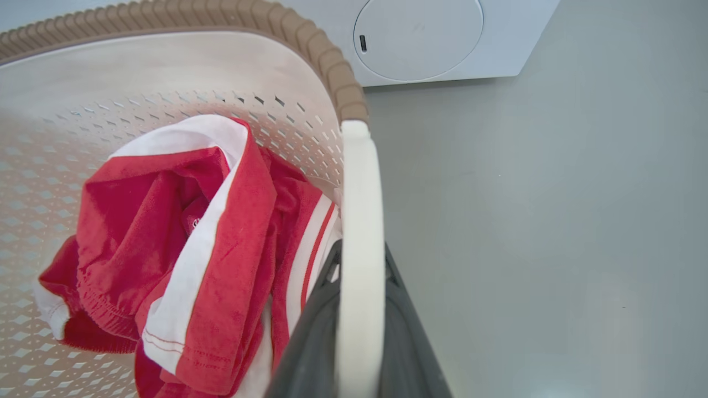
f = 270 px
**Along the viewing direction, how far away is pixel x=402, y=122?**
approximately 28.7 cm

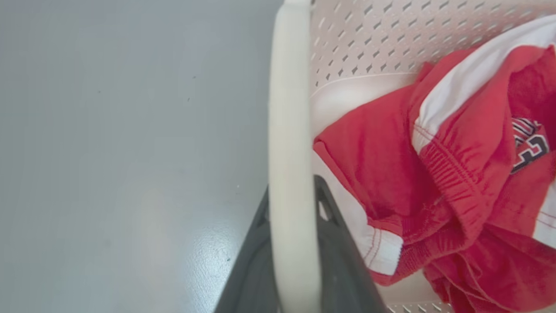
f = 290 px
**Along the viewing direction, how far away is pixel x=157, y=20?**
approximately 40.1 cm

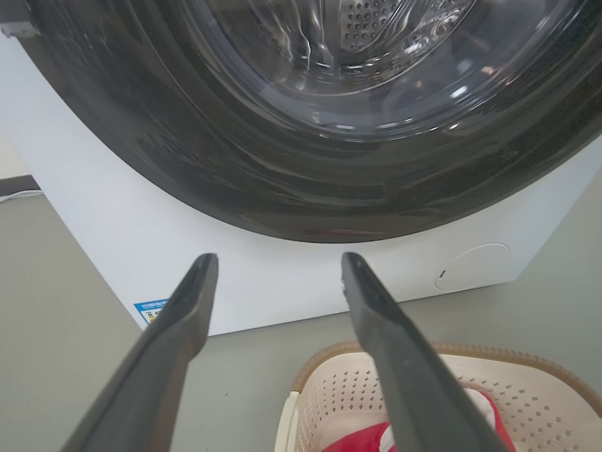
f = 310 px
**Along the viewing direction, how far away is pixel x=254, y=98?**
approximately 25.0 cm

